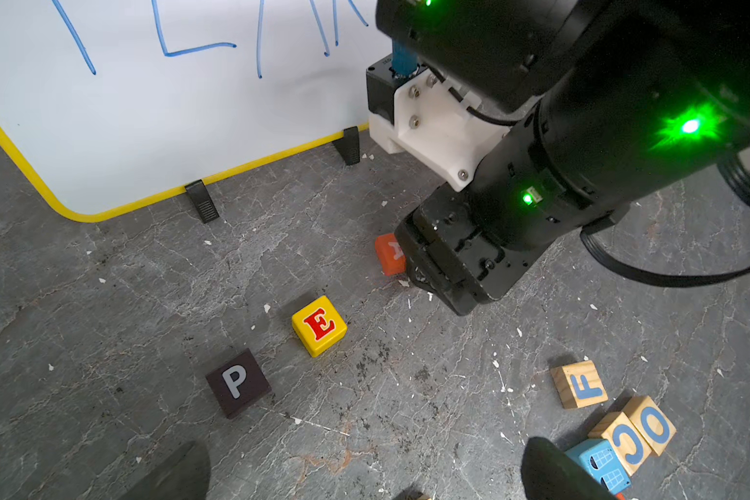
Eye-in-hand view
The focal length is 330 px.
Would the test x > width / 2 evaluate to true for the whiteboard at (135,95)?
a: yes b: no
b: no
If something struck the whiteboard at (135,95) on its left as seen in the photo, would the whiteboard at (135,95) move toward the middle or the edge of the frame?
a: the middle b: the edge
a: the middle
